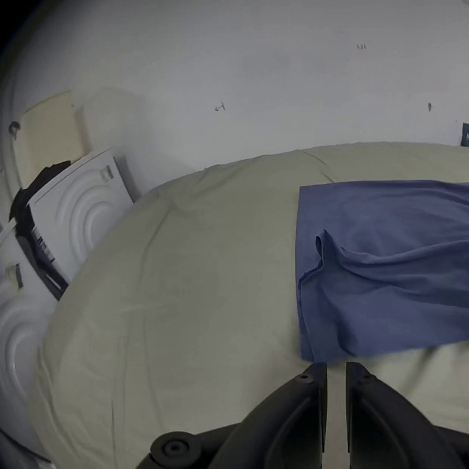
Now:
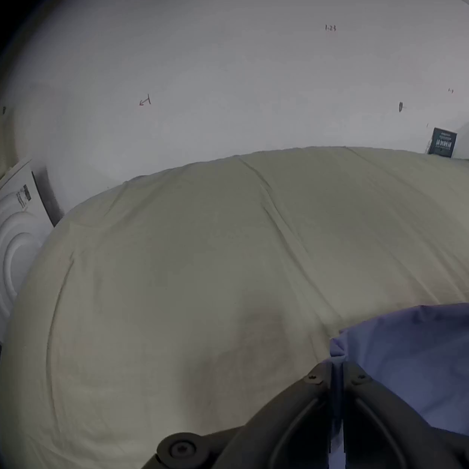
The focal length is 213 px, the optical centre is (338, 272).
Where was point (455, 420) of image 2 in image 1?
[440, 260]
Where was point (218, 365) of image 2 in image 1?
[292, 232]
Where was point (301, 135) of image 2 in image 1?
[349, 134]
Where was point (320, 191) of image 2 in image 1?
[362, 165]
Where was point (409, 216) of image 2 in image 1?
[426, 177]
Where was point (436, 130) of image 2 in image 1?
[464, 125]
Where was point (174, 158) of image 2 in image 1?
[246, 152]
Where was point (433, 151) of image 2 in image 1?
[465, 144]
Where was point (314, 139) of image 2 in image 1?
[360, 137]
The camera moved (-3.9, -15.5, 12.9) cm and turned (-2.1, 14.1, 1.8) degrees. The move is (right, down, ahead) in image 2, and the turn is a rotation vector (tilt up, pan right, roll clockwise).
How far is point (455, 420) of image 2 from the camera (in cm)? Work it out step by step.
In image 1: (440, 260)
Lens distortion: too large to triangulate
Estimated depth ≈ 13.7 cm
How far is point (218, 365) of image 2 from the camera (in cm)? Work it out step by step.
In image 1: (292, 232)
Lens distortion: too large to triangulate
Estimated depth ≈ 16.3 cm
